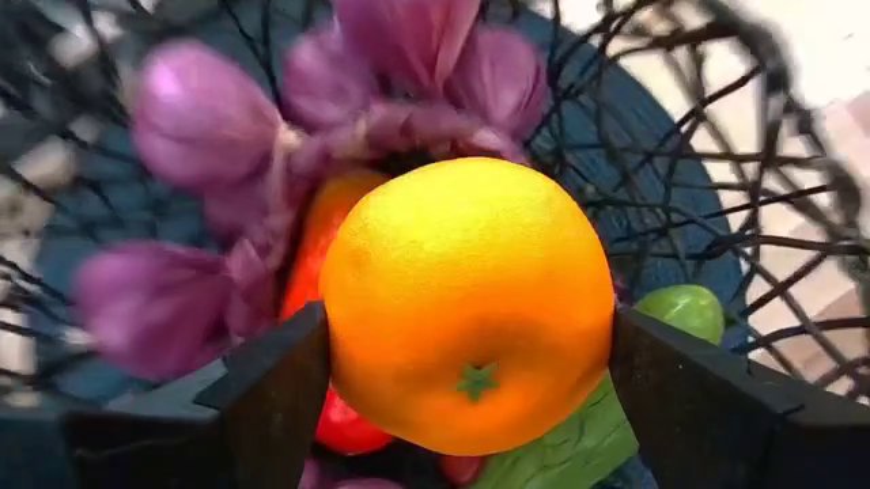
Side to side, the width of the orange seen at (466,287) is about 6.4 cm.
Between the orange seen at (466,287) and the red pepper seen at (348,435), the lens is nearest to the orange.
